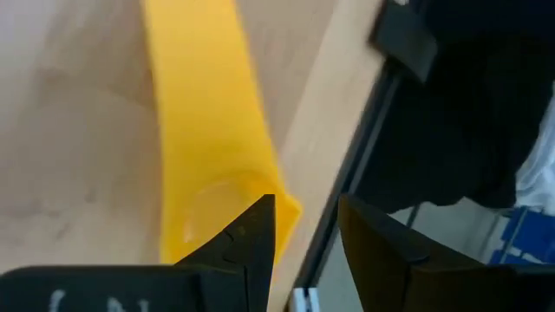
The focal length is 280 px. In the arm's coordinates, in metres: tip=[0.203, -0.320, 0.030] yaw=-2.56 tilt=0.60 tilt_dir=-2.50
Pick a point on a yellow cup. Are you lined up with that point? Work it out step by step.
Yellow cup: pixel (218, 160)
Going straight down, the gripper lands at: (264, 181)
Error right in the picture ≈ -0.021 m
Error up in the picture ≈ 0.014 m
Picture right, in the arm's axes = (cos(yaw), sin(yaw)) = (cos(-2.56), sin(-2.56)) = (-0.836, -0.549)
Picture up, in the arm's axes = (-sin(yaw), cos(yaw)) = (0.549, -0.836)
Move = error right · picture right + error up · picture up = -0.021 · (-0.836, -0.549) + 0.014 · (0.549, -0.836) = (0.025, 0.000) m
New position = tip + move = (0.203, -0.320) + (0.025, 0.000) = (0.228, -0.320) m
Length of the move = √(0.025² + 0.000²) = 0.025 m
Lined up (within 0.02 m)? 0.025 ≥ 0.02, so no
